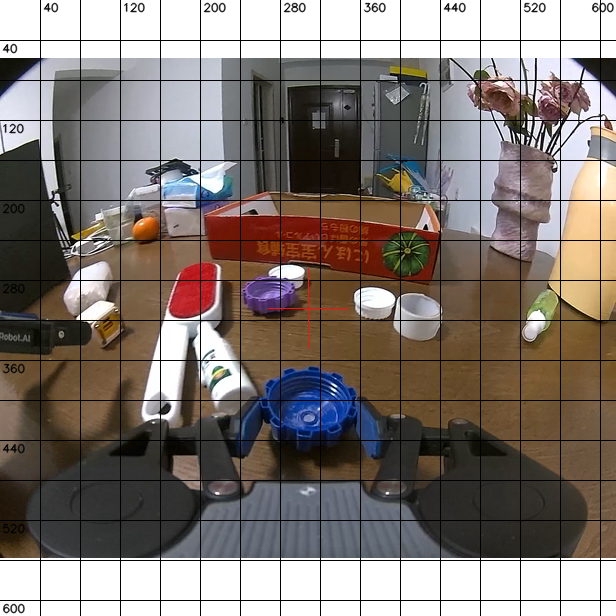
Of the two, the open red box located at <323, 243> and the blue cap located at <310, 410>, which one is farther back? the open red box
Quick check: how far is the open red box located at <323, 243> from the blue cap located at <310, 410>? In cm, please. approx. 25.4 centimeters
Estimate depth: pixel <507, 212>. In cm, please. approx. 43.4 centimeters
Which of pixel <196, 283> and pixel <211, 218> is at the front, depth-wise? pixel <196, 283>
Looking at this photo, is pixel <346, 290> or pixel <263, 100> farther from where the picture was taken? pixel <263, 100>
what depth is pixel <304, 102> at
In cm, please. approx. 343.7 centimeters
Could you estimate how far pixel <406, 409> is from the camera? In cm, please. approx. 18.7 centimeters
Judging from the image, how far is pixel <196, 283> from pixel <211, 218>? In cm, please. approx. 14.6 centimeters
